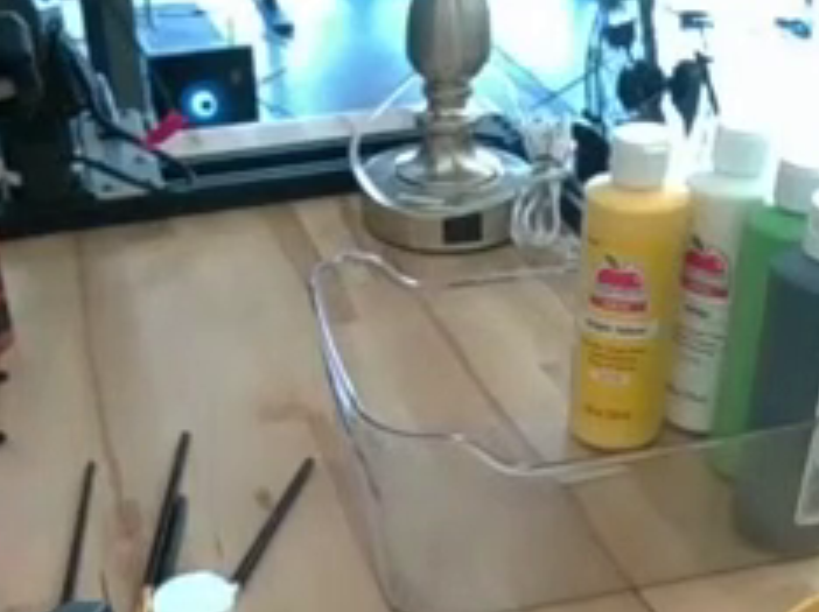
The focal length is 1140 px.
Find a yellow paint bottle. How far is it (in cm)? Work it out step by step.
Pixel: (635, 204)
Edge pixels: (583, 283), (677, 290)
Size in pixels = √((677 - 583)² + (290 - 283)²) = 94 px
Physical size ≈ 4.5 cm
Depth = focal length · physical size / size in pixels = 1140 · 4.5 / 94 = 54.6 cm
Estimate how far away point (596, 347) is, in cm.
56.0
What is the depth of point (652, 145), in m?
0.51
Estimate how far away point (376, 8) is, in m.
4.14
